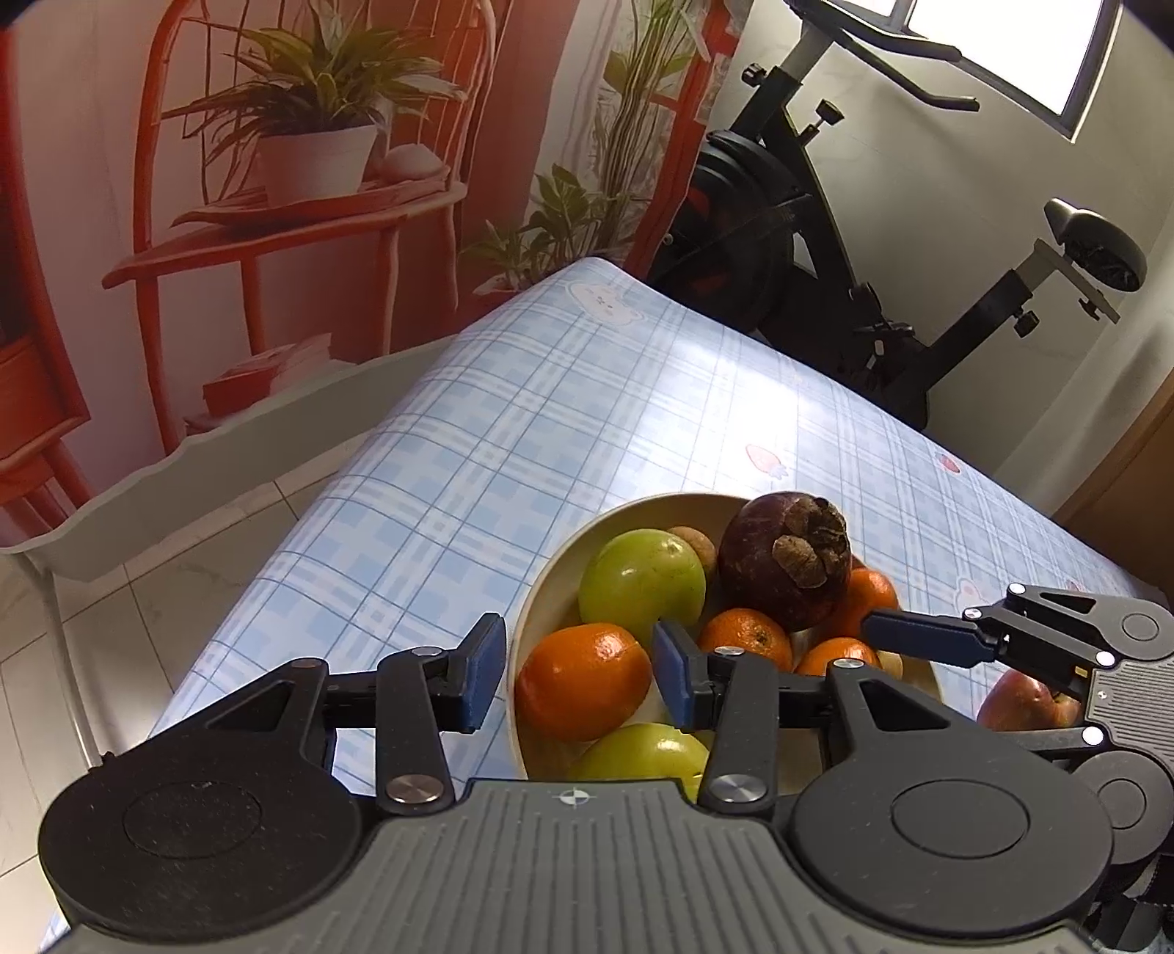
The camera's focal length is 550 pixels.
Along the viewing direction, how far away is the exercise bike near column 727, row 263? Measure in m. 1.04 metres
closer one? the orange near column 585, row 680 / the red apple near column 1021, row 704 The orange
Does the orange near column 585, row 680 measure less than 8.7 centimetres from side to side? Yes
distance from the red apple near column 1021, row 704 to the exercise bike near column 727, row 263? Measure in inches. 41 inches
